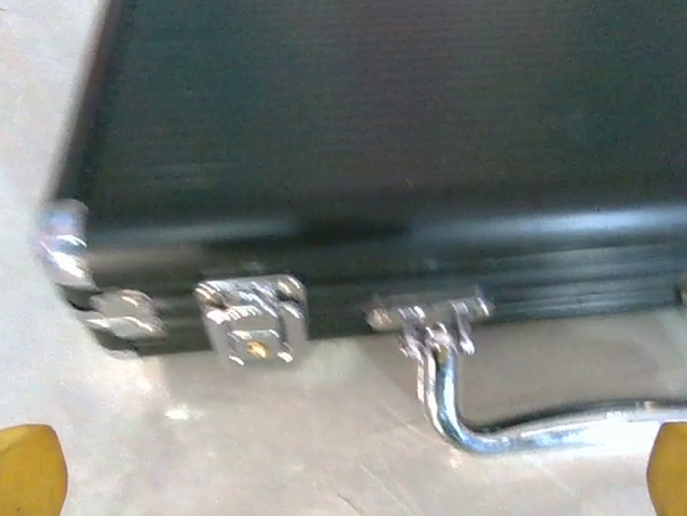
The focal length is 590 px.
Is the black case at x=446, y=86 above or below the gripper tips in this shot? Above
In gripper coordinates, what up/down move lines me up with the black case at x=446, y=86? Up 3.6 cm
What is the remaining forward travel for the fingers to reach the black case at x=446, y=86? 10.8 cm
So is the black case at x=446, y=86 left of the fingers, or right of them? Right
